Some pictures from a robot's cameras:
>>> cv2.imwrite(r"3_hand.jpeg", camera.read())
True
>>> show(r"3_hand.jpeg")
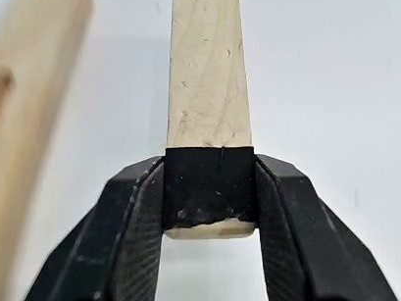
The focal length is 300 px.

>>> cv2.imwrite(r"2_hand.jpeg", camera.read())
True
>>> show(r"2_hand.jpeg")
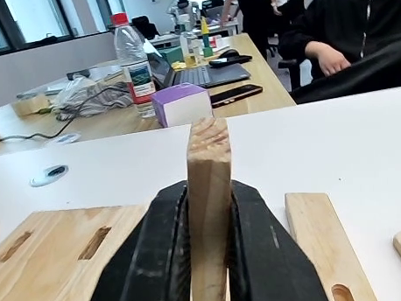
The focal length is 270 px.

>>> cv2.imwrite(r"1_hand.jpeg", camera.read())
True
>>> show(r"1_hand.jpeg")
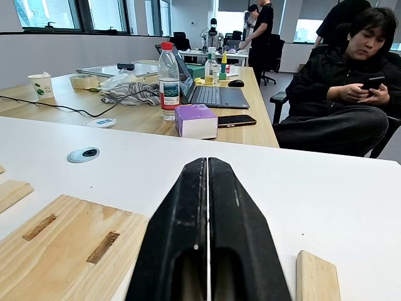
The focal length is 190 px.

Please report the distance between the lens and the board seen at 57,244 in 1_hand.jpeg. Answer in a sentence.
The distance between the lens and the board seen at 57,244 in 1_hand.jpeg is 8.0 in.
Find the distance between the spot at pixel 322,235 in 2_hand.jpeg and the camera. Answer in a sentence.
The camera's distance to the spot at pixel 322,235 in 2_hand.jpeg comes out to 7.3 in.
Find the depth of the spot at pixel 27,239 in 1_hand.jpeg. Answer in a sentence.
From where the picture was taken, the spot at pixel 27,239 in 1_hand.jpeg is about 8.1 in away.
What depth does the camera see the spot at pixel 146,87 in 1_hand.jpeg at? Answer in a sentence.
Looking through the camera, the spot at pixel 146,87 in 1_hand.jpeg is about 30.3 in away.
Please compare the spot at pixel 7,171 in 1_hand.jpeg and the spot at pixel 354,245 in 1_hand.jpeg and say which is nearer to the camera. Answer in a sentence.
Looking at the spot at pixel 7,171 in 1_hand.jpeg and the spot at pixel 354,245 in 1_hand.jpeg, the camera sits closer to the spot at pixel 354,245 in 1_hand.jpeg.
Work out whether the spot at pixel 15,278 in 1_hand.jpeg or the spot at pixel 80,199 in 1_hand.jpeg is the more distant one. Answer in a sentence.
Checking the spot at pixel 15,278 in 1_hand.jpeg against the spot at pixel 80,199 in 1_hand.jpeg, the farther from the camera turns out to be the spot at pixel 80,199 in 1_hand.jpeg.
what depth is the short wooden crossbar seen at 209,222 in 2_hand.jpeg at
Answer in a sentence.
Looking through the camera, the short wooden crossbar seen at 209,222 in 2_hand.jpeg is about 3.1 in away.
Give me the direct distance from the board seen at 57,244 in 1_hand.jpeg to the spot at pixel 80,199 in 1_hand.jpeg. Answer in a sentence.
distance from the board seen at 57,244 in 1_hand.jpeg to the spot at pixel 80,199 in 1_hand.jpeg is roughly 2.6 in
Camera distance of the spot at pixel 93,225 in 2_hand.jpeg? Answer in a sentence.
Looking through the camera, the spot at pixel 93,225 in 2_hand.jpeg is about 9.5 in away.
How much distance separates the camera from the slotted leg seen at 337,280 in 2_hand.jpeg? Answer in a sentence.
The scene depth at the slotted leg seen at 337,280 in 2_hand.jpeg is 6.1 in.
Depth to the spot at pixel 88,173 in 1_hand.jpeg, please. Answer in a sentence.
As far as I can tell, the spot at pixel 88,173 in 1_hand.jpeg is 13.1 in from the camera.
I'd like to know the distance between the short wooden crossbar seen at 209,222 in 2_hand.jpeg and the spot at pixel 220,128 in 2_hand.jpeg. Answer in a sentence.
The distance separating the short wooden crossbar seen at 209,222 in 2_hand.jpeg and the spot at pixel 220,128 in 2_hand.jpeg is roughly 1.3 in.
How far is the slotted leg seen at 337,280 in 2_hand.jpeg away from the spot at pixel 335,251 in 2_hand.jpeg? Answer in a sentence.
The direct distance between the slotted leg seen at 337,280 in 2_hand.jpeg and the spot at pixel 335,251 in 2_hand.jpeg works out to 0.9 in.
